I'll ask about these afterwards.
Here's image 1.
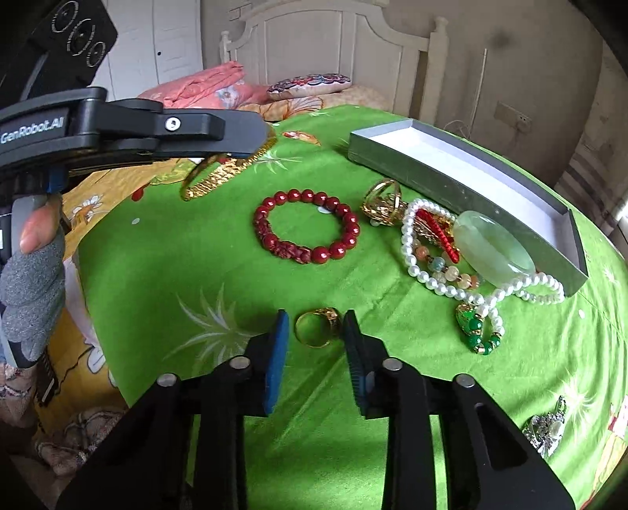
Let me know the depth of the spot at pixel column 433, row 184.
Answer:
20.3 cm
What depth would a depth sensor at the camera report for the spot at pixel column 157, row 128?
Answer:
6.3 cm
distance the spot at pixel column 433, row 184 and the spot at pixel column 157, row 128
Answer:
21.9 cm
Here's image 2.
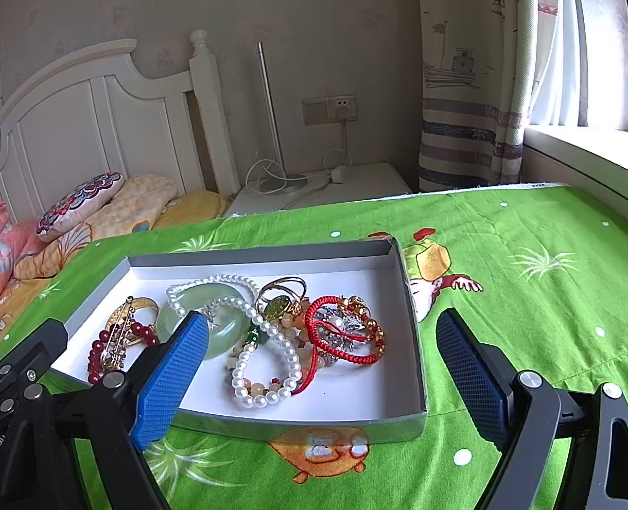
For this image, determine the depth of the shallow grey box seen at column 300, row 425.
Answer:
13.8 cm
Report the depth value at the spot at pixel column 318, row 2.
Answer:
77.0 cm
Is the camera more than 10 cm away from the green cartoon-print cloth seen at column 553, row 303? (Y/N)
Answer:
Y
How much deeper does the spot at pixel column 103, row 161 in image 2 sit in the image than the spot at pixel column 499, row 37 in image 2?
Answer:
55.0 cm
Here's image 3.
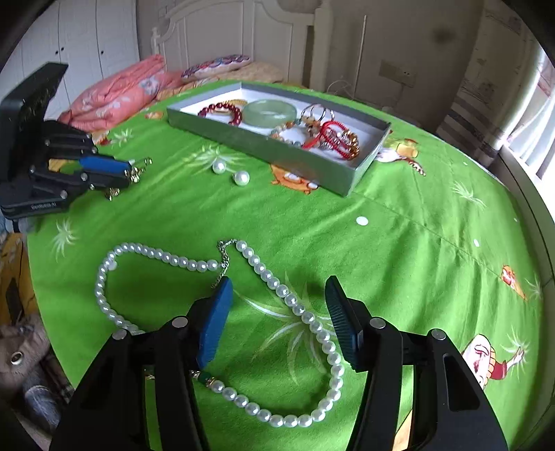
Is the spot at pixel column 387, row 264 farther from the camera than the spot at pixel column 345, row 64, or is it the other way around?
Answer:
the spot at pixel column 345, row 64
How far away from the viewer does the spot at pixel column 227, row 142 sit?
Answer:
22.7 cm
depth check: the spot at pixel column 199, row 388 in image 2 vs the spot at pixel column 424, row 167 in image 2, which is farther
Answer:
the spot at pixel column 424, row 167 in image 2
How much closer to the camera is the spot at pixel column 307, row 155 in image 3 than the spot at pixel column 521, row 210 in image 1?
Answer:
4.2 cm
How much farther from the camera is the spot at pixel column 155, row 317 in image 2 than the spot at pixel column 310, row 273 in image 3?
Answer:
12.5 cm
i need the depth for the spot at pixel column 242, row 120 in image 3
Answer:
27.1 cm
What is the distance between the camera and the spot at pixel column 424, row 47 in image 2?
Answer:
64.6 cm
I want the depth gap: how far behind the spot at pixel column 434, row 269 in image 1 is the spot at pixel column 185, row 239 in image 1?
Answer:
3.1 cm
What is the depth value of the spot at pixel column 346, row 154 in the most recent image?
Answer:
21.2 cm
